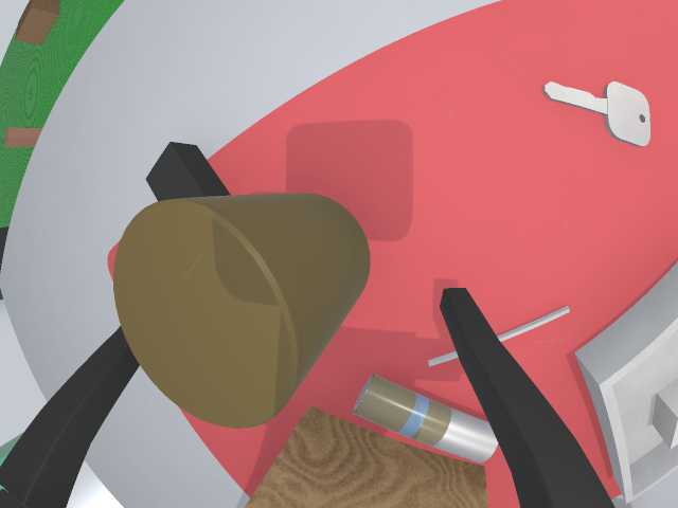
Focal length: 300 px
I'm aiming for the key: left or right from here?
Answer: The answer is right.
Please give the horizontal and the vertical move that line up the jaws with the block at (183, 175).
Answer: Correction is 5.7 cm to the left and 4.0 cm up.
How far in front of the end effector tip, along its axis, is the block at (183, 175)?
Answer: The block at (183, 175): 3.6 cm.
